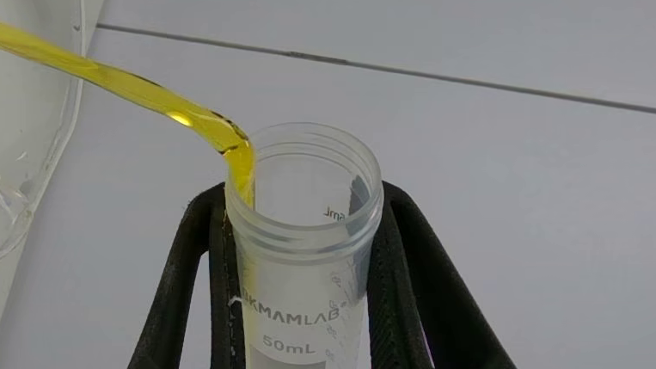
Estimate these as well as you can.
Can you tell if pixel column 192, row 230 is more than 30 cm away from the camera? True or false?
False.
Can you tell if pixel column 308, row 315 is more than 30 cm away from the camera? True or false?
False.
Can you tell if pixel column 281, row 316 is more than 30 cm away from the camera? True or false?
False.
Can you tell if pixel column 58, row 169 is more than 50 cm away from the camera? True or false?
False.
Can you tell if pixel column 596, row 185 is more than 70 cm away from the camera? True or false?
False.
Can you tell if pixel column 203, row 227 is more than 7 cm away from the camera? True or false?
True.
